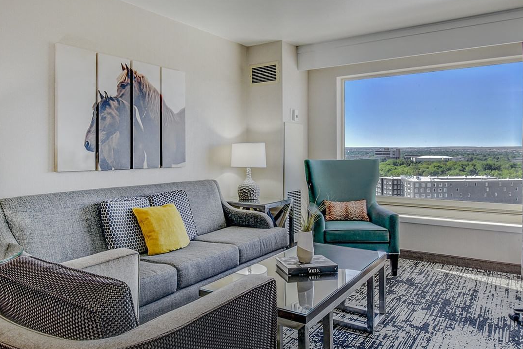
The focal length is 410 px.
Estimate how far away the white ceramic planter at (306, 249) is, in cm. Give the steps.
Opposite edges: (305, 231), (305, 263)
Physical size ≈ 19.5 cm
Size in the image = 263 - 231 = 32 px
Depth = focal length * physical size / size in the image = 410 * 19.5 / 32 = 249.8 cm
